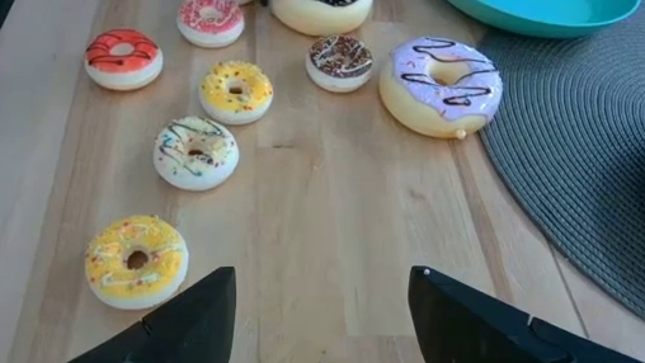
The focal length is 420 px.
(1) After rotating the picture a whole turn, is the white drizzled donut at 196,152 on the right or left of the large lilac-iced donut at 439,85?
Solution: left
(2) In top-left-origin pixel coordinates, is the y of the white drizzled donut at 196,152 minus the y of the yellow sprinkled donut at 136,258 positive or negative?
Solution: negative
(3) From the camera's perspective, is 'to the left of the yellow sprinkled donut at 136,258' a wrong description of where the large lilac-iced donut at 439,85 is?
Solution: yes
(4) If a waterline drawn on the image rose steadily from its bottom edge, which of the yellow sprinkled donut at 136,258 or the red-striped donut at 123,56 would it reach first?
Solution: the yellow sprinkled donut
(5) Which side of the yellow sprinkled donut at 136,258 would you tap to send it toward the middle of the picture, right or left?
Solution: left
